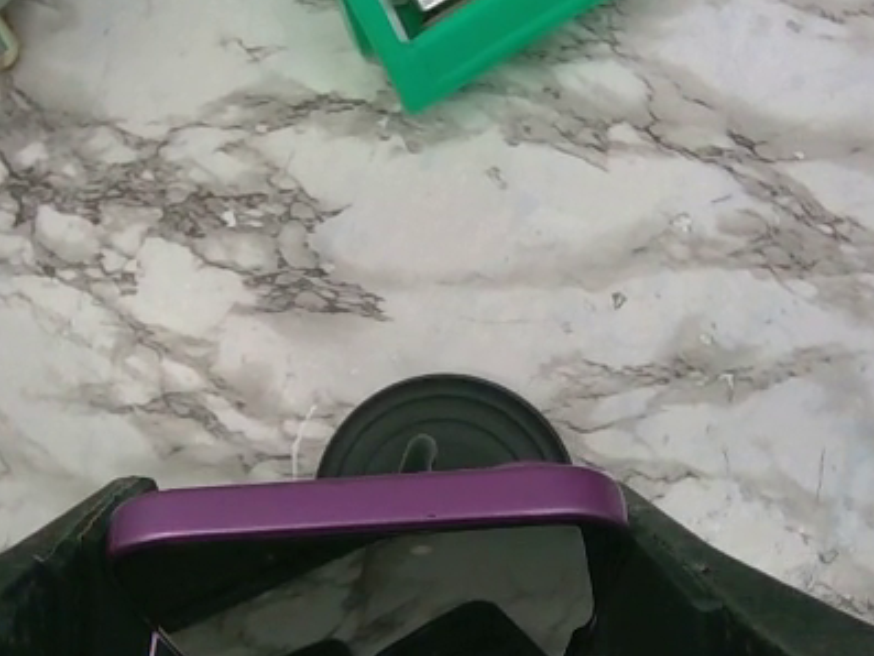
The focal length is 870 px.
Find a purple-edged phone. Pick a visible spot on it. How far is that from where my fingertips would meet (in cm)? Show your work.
Where the fingertips would meet: pixel (373, 502), depth ≈ 14.9 cm
Purple-edged phone: pixel (379, 615), depth ≈ 13.8 cm
Forward = object depth - fingertip depth = 13.8 - 14.9 = -1.1 cm
Right of the fingertips ≈ 0.1 cm
Down from the fingertips ≈ 1.7 cm
Straight-line distance = sqrt(forward^2 + right^2 + down^2) = sqrt((-1.1)^2 + 0.1^2 + 1.7^2) = 2.0 cm
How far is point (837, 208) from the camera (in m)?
0.38
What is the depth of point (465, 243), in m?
0.39
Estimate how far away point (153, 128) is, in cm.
42.5
